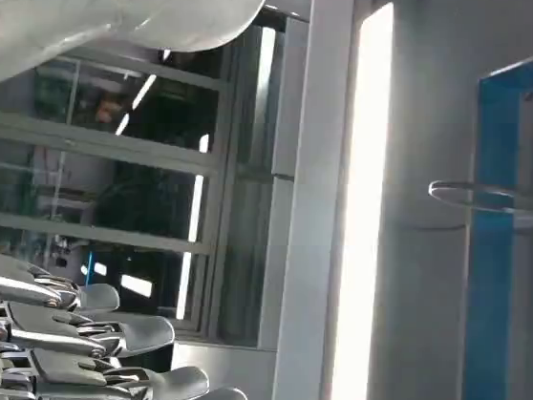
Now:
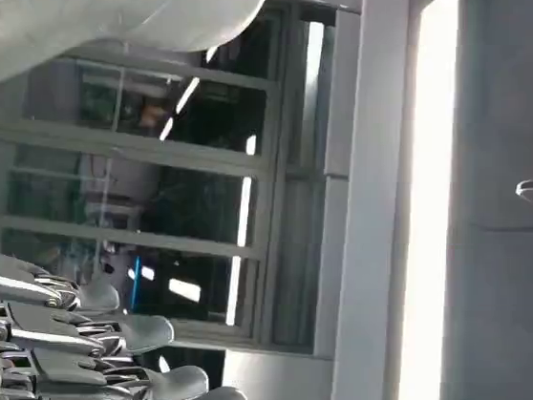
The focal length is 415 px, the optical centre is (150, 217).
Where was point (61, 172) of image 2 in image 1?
[13, 164]
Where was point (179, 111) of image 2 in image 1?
[134, 107]
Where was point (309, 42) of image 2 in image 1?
[262, 46]
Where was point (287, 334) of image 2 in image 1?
[234, 328]
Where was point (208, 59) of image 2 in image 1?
[165, 57]
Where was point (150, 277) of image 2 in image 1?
[102, 272]
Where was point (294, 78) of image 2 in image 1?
[246, 80]
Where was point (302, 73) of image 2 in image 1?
[254, 75]
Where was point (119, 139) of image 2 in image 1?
[74, 133]
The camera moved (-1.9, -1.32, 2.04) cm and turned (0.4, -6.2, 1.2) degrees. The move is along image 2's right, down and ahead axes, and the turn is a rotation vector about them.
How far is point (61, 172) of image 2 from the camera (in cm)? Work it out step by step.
Same point in image 1: (13, 164)
Lens distortion: small
With the camera's turn undone = (13, 164) rotated by (-0.4, 6.2, -1.2) degrees = (60, 171)
Disparity in x = 60 - 61 = -1 px, too small to triangulate
Depth by eye ≈ 306.5 cm
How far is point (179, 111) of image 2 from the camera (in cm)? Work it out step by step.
Same point in image 1: (134, 107)
Lens distortion: small
With the camera's turn undone = (134, 107) rotated by (-0.4, 6.2, -1.2) degrees = (177, 110)
Disparity in x = 177 - 179 = -2 px, too small to triangulate
Depth by eye ≈ 323.7 cm
